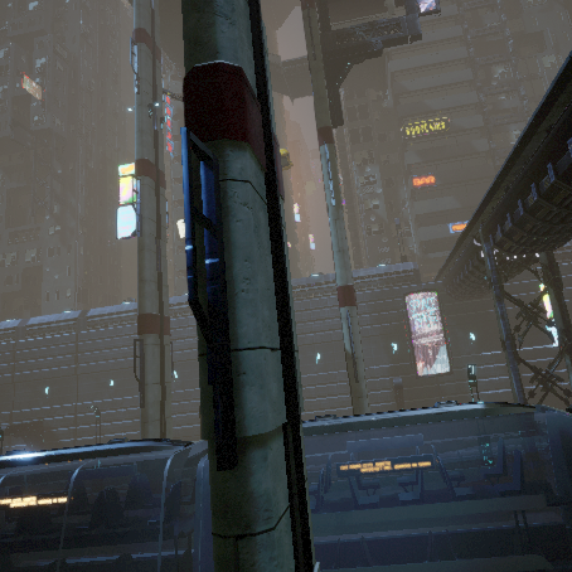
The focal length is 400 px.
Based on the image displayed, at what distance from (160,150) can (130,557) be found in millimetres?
21864

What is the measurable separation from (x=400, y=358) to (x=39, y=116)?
2290 inches

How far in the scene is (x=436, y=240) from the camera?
136 feet

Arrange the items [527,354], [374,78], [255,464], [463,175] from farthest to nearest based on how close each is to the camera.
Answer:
[374,78]
[463,175]
[527,354]
[255,464]

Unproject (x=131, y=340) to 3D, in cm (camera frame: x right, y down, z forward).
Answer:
(-1298, 466, 3650)

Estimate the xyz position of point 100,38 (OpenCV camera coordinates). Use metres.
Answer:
(-30.80, -41.71, 70.96)

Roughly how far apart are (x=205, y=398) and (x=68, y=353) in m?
37.9

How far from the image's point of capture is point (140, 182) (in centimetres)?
2375

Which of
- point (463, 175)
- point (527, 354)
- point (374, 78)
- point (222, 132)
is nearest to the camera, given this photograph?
point (222, 132)

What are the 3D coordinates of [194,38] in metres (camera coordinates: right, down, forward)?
(-1.17, -3.25, 5.38)

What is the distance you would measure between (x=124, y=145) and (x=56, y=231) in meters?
23.8

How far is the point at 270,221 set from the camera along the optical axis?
571cm

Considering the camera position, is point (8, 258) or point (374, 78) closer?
point (374, 78)

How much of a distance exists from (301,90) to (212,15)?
45882mm

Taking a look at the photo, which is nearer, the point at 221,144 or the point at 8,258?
the point at 221,144

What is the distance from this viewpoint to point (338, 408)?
31335 mm

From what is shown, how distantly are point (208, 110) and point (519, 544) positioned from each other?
10404 mm

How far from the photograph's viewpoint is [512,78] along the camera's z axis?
4514 centimetres

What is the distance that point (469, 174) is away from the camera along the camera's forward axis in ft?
136

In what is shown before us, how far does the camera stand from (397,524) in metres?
9.61

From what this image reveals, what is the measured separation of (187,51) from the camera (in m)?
5.50

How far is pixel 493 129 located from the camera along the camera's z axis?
44.6 meters

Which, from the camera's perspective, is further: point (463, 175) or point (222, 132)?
point (463, 175)
